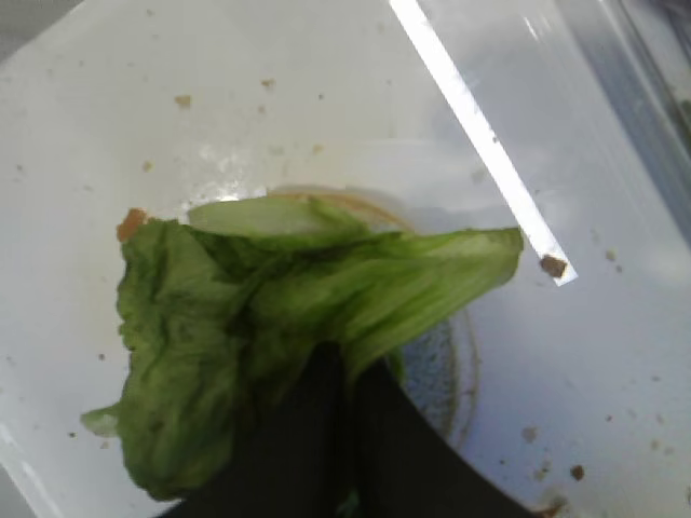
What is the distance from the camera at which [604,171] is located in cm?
14.1

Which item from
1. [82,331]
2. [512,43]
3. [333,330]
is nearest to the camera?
[333,330]

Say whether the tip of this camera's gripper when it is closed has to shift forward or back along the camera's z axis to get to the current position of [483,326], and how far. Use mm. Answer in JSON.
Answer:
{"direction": "forward", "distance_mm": 30}

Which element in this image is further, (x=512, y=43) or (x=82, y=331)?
(x=82, y=331)

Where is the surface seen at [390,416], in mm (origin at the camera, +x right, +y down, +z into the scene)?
(7, 29, 87)

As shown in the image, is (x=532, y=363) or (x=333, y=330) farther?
(x=532, y=363)

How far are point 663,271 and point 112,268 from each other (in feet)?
0.510

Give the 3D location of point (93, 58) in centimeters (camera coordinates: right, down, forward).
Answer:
(-7.1, -5.2, 14.9)

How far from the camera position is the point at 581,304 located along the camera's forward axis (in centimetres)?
14.7

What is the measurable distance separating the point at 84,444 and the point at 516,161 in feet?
0.510

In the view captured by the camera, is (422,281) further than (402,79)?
No

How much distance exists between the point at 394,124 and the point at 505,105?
0.030 meters

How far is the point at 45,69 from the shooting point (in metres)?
0.151

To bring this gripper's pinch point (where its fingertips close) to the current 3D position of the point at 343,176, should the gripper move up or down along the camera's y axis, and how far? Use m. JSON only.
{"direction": "up", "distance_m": 0.052}

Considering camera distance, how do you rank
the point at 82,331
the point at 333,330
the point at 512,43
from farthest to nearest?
the point at 82,331, the point at 512,43, the point at 333,330

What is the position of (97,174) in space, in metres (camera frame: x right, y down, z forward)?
(-0.073, -0.020, 0.154)

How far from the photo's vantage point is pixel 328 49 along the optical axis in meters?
0.143

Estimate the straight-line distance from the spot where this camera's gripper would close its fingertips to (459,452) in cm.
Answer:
5.7

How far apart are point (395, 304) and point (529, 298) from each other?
5.4 centimetres

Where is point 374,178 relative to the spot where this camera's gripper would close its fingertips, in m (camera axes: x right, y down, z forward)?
(0.007, -0.051, 0.027)

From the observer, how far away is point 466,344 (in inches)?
5.87

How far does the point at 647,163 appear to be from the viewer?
0.140 m

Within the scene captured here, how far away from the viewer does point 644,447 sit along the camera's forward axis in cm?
15.1

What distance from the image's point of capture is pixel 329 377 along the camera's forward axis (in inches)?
3.97

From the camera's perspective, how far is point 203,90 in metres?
0.147

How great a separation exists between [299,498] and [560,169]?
0.111 metres

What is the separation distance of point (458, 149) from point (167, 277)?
0.082 metres
